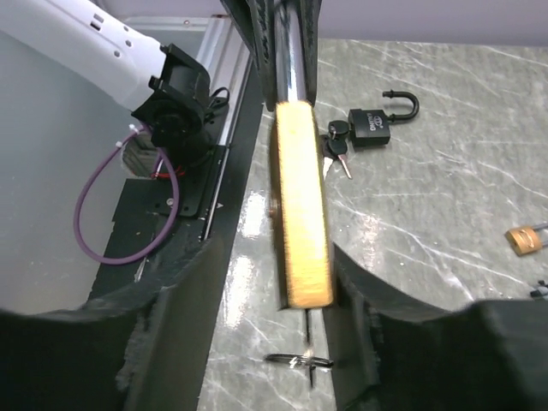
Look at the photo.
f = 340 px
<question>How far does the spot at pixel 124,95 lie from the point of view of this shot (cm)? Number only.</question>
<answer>34.1</answer>
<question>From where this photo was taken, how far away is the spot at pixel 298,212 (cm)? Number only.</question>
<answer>7.9</answer>
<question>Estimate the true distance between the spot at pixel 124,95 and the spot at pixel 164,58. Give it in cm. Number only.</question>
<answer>5.6</answer>
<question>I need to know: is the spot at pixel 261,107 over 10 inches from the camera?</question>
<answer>Yes</answer>
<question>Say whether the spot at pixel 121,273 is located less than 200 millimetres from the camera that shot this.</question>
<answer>No</answer>
